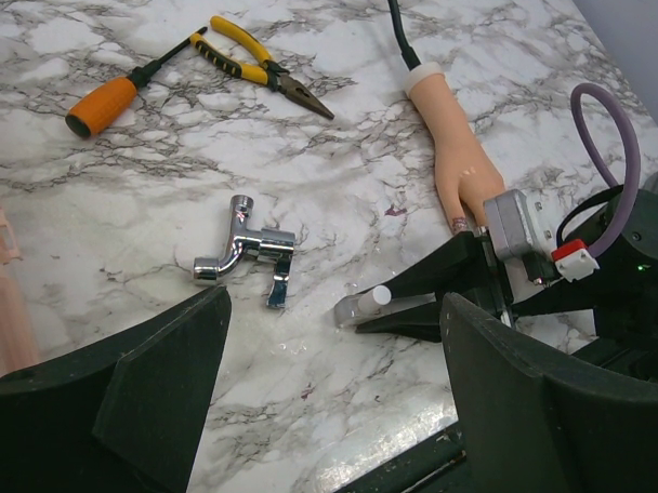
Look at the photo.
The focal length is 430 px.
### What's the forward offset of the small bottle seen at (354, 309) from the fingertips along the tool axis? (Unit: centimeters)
10.7 centimeters

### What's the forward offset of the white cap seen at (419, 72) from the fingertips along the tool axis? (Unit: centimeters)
38.5 centimeters

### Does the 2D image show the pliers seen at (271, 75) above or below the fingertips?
above

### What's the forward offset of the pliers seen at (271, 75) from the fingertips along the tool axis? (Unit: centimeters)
34.0 centimeters

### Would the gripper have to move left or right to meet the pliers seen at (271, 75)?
left

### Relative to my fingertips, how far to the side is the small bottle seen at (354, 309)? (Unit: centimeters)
1.1 centimeters to the right

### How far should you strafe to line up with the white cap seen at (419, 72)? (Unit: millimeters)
87 millimeters to the right

